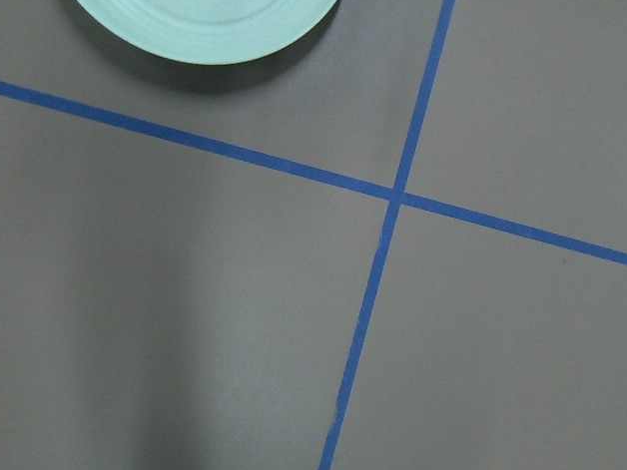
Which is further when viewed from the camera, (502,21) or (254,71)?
(502,21)

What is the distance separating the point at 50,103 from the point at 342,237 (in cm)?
24.9

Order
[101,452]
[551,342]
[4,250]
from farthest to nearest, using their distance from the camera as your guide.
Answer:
1. [551,342]
2. [101,452]
3. [4,250]

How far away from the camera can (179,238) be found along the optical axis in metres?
0.37

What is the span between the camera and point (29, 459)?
366 mm

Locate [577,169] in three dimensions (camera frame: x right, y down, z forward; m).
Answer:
(0.234, -0.058, 0.408)

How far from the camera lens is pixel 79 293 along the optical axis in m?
0.36

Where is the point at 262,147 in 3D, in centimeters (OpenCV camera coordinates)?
(-4.1, -7.1, 37.0)

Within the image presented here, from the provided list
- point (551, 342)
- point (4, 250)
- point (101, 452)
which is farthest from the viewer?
point (551, 342)

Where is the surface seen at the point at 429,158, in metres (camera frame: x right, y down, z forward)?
(0.098, -0.065, 0.389)

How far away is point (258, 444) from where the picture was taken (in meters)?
0.39

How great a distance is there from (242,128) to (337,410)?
0.822 feet

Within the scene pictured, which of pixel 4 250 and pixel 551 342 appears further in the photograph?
pixel 551 342

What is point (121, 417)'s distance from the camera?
0.37 meters

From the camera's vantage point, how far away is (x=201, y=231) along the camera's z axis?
1.212 ft

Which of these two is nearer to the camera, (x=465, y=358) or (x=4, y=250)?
(x=4, y=250)

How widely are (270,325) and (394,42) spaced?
255 millimetres

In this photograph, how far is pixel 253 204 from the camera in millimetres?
373

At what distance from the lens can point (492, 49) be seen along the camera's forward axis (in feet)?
1.27

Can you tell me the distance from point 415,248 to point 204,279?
17.9 centimetres

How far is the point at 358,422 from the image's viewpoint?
401mm

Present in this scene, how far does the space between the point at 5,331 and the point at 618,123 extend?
0.54 metres

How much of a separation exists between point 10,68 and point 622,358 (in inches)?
22.62
